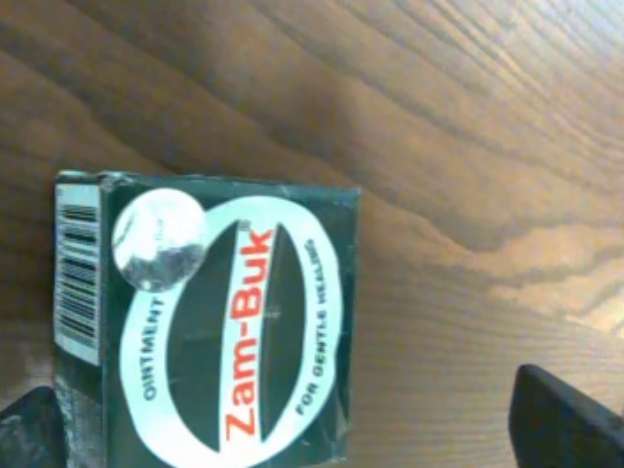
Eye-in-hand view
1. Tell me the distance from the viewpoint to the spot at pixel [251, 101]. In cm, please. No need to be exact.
About 14 centimeters
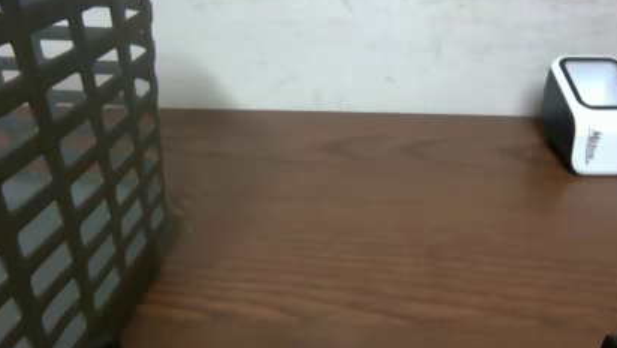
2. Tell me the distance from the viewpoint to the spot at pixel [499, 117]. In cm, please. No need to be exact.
About 58 centimeters
